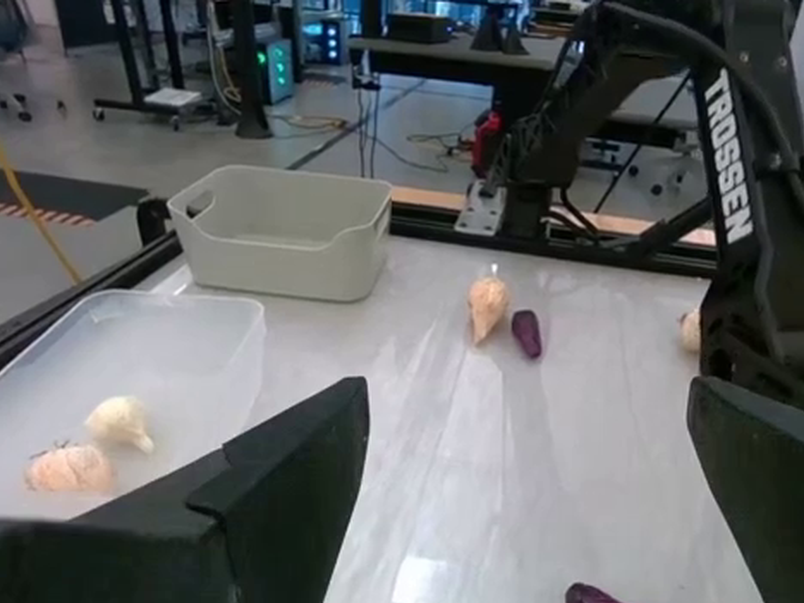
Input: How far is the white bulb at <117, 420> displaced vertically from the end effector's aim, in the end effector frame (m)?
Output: down by 0.130
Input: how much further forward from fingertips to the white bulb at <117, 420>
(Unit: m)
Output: 0.213
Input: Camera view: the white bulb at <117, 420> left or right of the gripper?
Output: left
